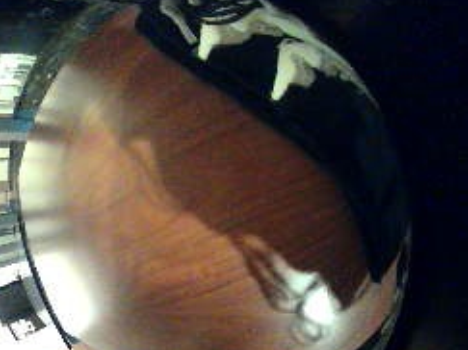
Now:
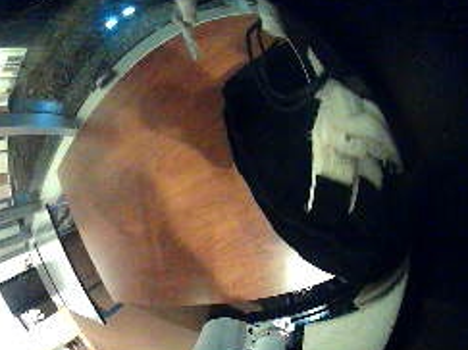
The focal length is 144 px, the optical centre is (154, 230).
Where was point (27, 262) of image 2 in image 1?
[18, 273]
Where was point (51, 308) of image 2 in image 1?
[42, 321]
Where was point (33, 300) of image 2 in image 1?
[24, 312]
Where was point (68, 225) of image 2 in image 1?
hidden
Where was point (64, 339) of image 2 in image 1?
out of view
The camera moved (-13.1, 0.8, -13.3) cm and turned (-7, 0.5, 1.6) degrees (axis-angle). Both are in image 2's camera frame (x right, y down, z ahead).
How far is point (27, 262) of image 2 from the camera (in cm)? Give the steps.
In image 1: (18, 273)
Lens distortion: too large to triangulate
Depth ≈ 309.5 cm
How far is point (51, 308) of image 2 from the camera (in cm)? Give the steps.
In image 1: (42, 321)
Lens distortion: too large to triangulate
Depth ≈ 482.9 cm
